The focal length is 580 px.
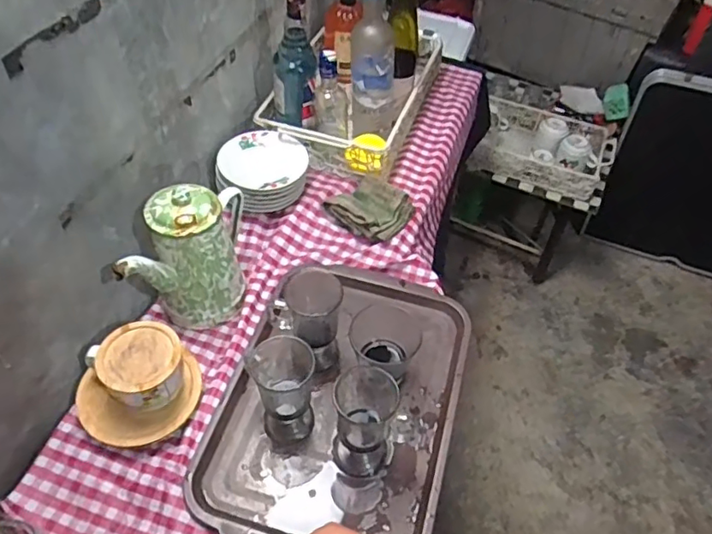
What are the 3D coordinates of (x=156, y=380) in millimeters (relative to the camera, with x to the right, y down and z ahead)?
(-243, 138, 704)

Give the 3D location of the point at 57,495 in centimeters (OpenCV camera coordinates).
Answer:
(-37.0, 28.3, 71.8)

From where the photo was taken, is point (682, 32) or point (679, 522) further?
point (682, 32)

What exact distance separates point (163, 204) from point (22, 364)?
258mm

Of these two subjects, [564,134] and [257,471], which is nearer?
[257,471]

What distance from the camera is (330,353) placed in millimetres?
853

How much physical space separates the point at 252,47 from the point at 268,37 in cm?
4.8

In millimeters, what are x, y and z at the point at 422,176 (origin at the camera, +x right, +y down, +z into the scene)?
(123, -167, 1071)

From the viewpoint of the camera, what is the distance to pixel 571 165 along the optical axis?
156.9 cm

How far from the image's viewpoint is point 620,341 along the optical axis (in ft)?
5.892

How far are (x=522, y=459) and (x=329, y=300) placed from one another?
3.377ft

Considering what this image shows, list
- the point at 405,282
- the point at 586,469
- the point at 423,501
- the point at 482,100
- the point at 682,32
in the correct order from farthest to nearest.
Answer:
the point at 682,32 → the point at 586,469 → the point at 482,100 → the point at 405,282 → the point at 423,501

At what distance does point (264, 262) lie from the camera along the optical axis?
0.951 metres

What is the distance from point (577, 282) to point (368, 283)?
1271mm

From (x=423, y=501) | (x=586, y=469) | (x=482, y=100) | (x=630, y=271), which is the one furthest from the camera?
(x=630, y=271)

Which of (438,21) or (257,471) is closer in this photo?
(257,471)

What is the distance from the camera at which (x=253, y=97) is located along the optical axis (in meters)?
1.092

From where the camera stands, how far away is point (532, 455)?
155.6 centimetres

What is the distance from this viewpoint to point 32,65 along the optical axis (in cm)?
58.8

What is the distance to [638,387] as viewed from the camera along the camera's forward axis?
171.4 cm

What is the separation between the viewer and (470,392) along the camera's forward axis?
1.645 metres

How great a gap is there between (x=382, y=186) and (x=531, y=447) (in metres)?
0.945

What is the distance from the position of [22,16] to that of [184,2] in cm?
28.3
